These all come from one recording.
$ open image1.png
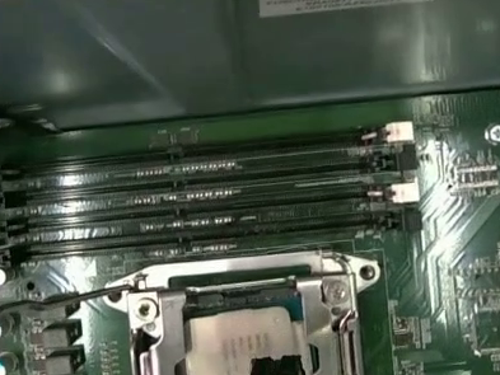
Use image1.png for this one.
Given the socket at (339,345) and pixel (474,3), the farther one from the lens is the socket at (339,345).
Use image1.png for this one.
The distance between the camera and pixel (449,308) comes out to 7.4in.
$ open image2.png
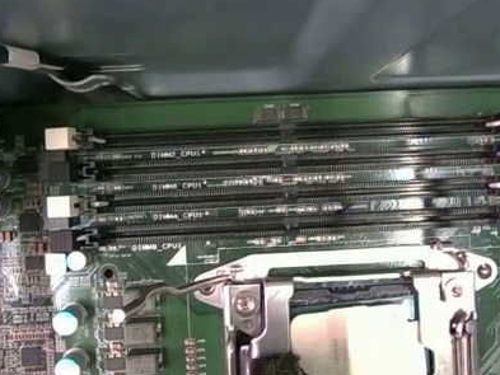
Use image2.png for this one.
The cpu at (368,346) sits 6.4in from the camera.
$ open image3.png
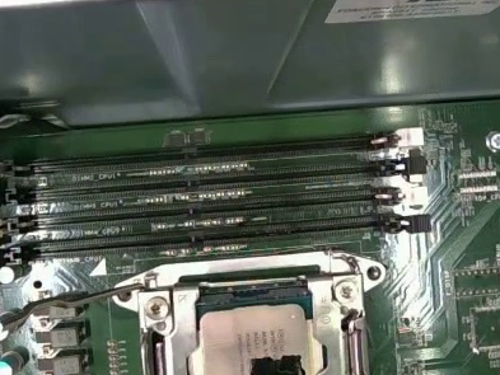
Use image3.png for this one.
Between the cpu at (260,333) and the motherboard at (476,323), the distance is 3.4in.
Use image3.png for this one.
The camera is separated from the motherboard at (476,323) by 7.7in.
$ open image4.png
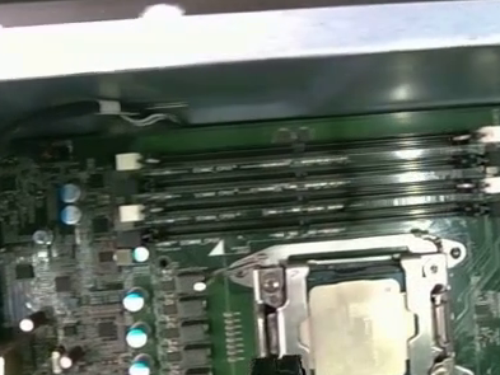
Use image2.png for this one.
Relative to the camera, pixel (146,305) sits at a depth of 6.5in.
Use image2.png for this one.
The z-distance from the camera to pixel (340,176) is 6.7in.
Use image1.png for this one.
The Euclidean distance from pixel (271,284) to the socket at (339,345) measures 1.3in.
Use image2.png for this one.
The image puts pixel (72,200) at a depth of 5.9in.
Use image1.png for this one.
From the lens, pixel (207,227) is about 7.4in away.
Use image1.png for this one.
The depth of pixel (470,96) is 7.4in.
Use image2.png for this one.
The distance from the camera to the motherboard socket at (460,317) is 6.6in.
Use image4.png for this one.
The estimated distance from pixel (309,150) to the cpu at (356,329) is 3.1in.
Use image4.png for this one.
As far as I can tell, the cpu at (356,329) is 8.3in from the camera.
